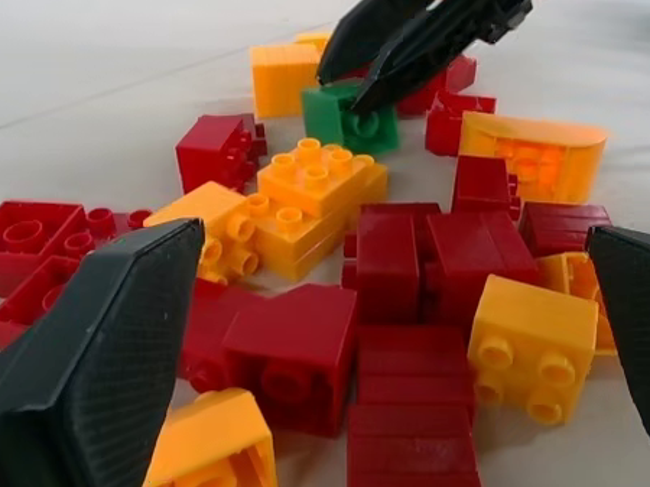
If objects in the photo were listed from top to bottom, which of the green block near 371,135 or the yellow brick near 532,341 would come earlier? the green block
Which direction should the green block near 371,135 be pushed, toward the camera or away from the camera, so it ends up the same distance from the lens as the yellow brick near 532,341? toward the camera
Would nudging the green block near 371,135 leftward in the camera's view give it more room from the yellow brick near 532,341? yes
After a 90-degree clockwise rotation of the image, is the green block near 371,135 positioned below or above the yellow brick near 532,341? above
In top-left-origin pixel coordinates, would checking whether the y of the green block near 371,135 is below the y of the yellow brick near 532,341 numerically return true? yes
